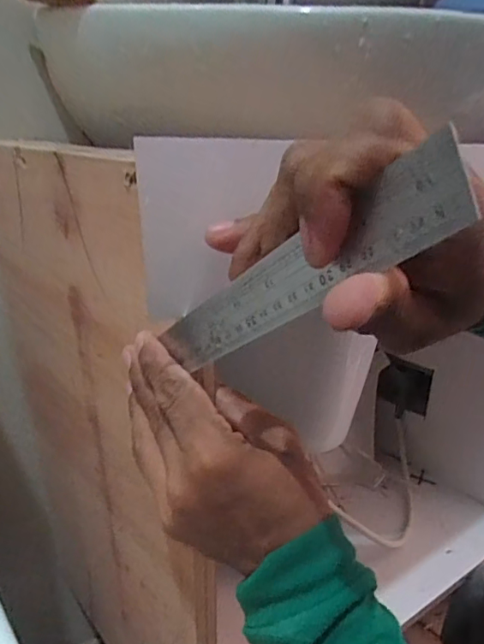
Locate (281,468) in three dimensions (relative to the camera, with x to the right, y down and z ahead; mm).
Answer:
(21, 78, 259)

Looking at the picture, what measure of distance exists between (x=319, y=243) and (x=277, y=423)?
0.474 ft

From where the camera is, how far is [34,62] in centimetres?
56.5

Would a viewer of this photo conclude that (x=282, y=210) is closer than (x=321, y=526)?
Yes

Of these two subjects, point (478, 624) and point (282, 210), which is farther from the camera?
point (478, 624)

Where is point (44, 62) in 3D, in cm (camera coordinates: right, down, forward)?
(-18.7, -23.4, 57.1)

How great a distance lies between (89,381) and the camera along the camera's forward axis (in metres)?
0.417

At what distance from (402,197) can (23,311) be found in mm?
442

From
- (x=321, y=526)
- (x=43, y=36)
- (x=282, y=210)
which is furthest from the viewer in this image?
(x=43, y=36)

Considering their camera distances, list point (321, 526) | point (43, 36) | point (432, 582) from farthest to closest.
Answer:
1. point (432, 582)
2. point (43, 36)
3. point (321, 526)

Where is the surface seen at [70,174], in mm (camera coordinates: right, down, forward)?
(-107, -86, 359)

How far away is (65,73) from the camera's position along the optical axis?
55.9 cm

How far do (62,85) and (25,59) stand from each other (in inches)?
1.40

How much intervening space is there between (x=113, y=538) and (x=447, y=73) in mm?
454

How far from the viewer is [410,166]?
161mm

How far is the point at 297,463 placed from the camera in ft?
0.898

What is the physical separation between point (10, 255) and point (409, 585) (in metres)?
0.652

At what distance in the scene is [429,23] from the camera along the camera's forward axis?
0.358 m

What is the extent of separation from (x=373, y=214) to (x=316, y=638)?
195 mm

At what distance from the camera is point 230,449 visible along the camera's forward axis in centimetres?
24.5

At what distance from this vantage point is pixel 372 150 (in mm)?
167

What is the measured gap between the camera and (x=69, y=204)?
373 mm

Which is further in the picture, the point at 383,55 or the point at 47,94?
the point at 47,94
